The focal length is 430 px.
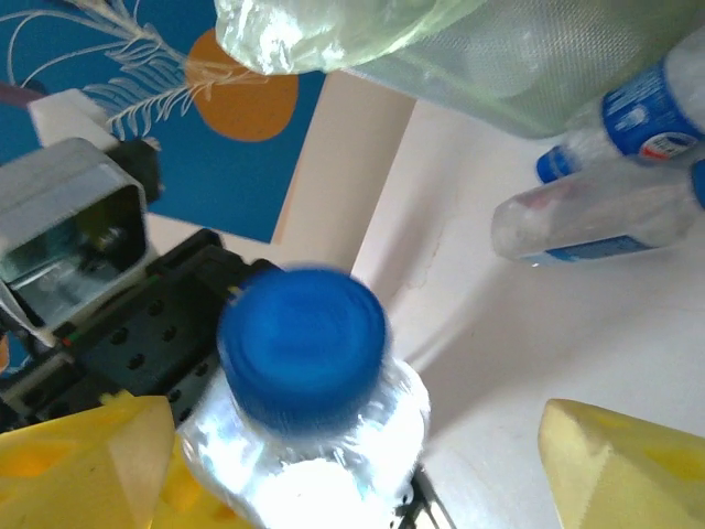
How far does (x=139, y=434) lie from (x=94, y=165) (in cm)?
7.4

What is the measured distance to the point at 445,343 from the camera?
1.489 ft

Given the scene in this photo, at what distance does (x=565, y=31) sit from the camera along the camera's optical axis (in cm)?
26.3

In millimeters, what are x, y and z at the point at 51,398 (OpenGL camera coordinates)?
(-101, -45, -145)

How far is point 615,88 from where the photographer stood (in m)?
0.28

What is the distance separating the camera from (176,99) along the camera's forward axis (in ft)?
1.97

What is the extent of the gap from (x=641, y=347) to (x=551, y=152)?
0.16m

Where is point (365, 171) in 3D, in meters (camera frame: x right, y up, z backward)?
(0.025, 0.155, -0.722)

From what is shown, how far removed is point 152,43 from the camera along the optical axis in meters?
0.57

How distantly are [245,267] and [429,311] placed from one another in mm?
347

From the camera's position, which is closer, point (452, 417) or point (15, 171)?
point (15, 171)

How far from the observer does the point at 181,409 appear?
0.601 feet

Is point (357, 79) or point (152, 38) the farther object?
point (357, 79)

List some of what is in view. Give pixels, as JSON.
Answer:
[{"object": "blue cap", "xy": [303, 342]}]

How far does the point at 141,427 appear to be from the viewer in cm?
8.1

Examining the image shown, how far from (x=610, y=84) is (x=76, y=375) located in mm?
354

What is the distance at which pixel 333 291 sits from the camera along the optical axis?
8.7cm

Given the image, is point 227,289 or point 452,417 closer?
point 227,289
